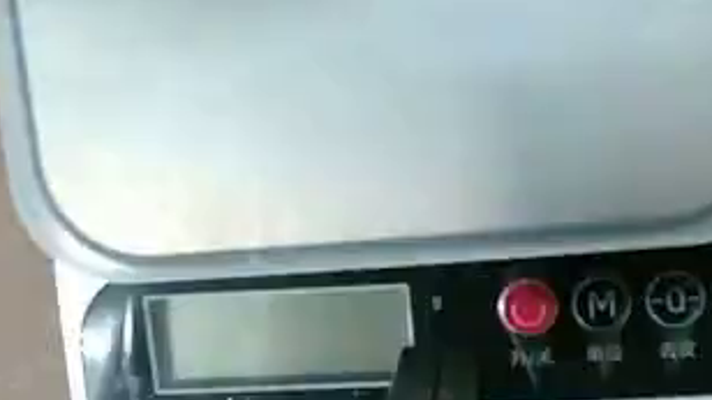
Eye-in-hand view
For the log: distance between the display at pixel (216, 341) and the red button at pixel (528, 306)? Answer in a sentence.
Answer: A string stretched from the display at pixel (216, 341) to the red button at pixel (528, 306) would measure 64mm.
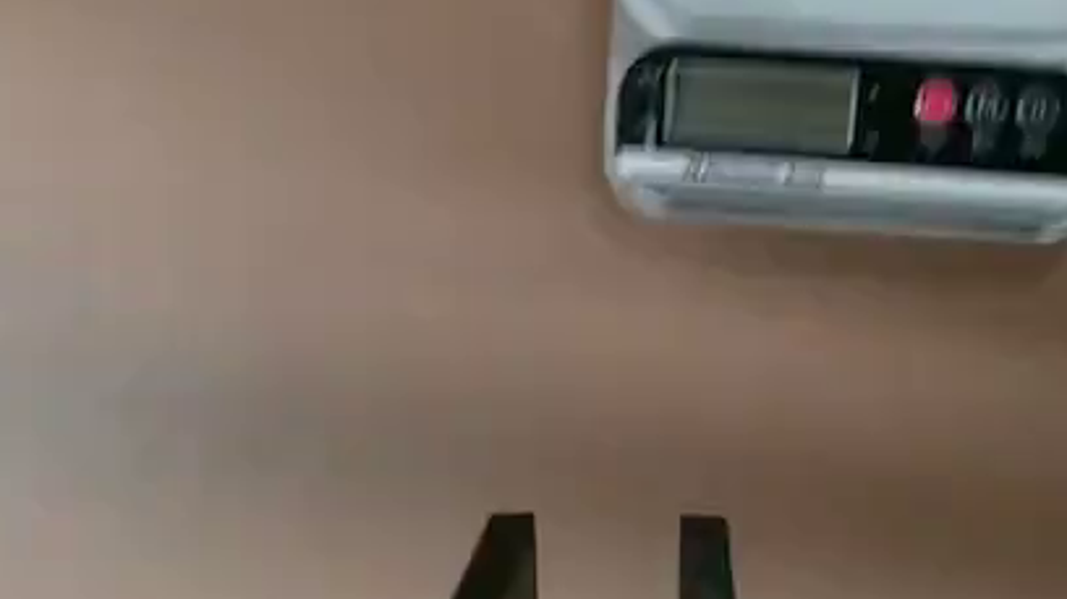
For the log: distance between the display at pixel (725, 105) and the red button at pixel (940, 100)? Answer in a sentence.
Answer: A string stretched from the display at pixel (725, 105) to the red button at pixel (940, 100) would measure 61mm.
